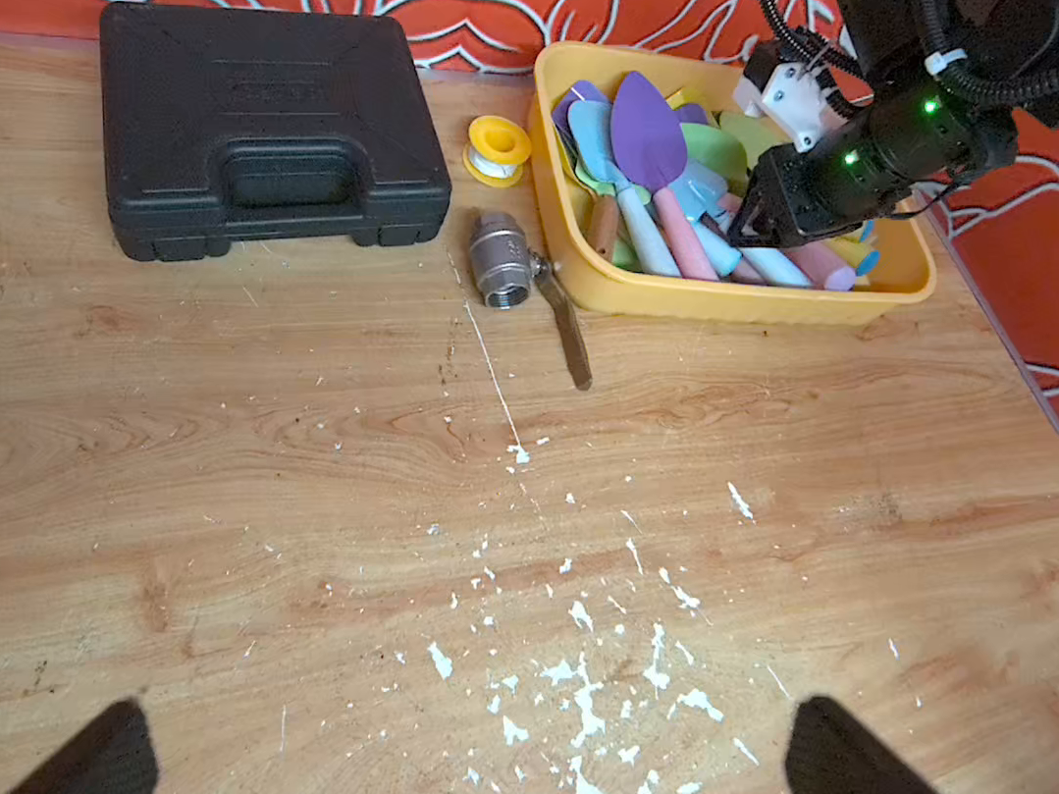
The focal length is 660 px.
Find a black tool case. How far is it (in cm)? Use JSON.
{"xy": [268, 130], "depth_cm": 46.7}
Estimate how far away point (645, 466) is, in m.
0.493
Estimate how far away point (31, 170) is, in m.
0.477
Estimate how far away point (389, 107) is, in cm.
51.0
